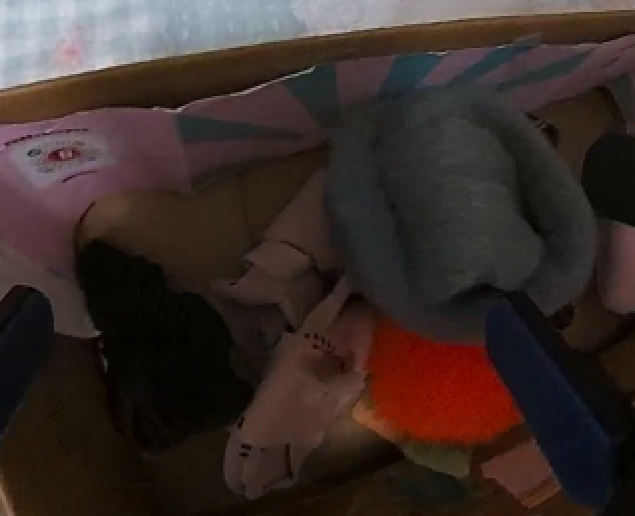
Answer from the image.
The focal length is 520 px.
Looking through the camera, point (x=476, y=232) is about 14.3cm away.
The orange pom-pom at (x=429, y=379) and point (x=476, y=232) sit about 6.0cm from each other.
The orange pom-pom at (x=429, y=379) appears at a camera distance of 17.6cm.
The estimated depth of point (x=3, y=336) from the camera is 8.8cm.
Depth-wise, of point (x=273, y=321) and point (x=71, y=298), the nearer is point (x=71, y=298).
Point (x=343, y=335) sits 17.9cm from the camera.
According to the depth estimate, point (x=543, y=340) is 9.5cm from the camera.
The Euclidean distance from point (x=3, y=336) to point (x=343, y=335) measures 11.5cm.
